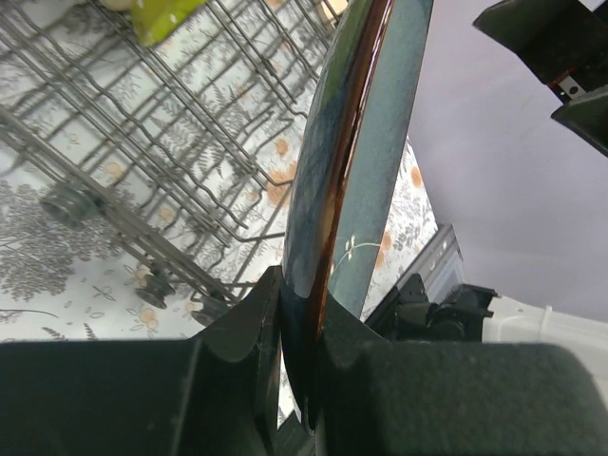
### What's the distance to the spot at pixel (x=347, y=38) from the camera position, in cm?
7.8

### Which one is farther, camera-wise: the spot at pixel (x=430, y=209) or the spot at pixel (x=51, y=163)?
spot at pixel (x=430, y=209)

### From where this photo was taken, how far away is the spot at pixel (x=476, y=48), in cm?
62.2

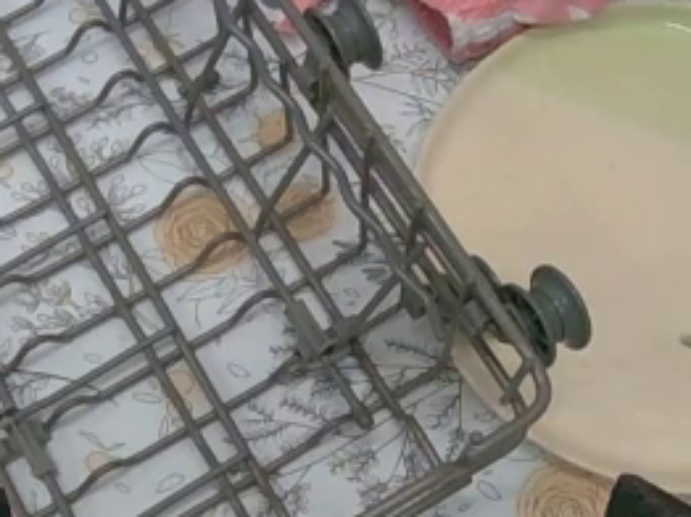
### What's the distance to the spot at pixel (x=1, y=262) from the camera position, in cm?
41.8

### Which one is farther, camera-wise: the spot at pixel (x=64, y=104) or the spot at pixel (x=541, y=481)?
spot at pixel (x=64, y=104)

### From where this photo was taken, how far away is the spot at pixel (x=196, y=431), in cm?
38.1

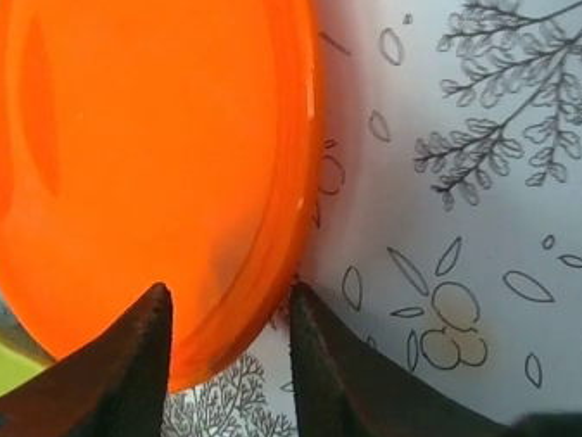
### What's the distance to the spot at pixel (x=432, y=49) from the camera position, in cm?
12.4

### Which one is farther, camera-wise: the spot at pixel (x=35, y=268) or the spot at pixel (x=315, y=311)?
spot at pixel (x=35, y=268)

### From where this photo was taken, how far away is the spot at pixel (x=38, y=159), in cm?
19.6

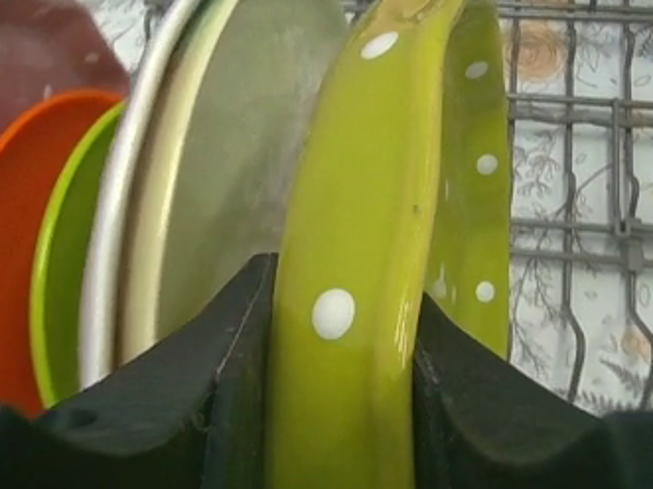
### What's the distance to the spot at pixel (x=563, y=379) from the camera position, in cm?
35.2

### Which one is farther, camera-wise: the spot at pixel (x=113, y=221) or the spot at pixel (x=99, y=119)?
spot at pixel (x=99, y=119)

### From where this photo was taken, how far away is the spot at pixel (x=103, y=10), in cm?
44.5

